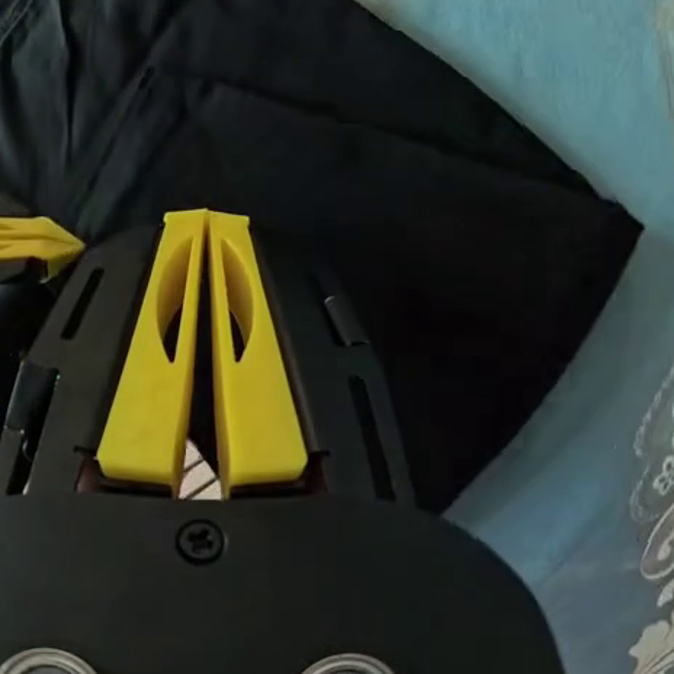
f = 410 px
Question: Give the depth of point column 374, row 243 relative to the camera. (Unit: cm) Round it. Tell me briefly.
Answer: About 22 centimetres from the camera.

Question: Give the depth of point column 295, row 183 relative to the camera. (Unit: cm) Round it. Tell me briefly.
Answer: About 23 centimetres from the camera.

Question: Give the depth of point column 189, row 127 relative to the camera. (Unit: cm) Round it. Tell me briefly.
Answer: About 24 centimetres from the camera.

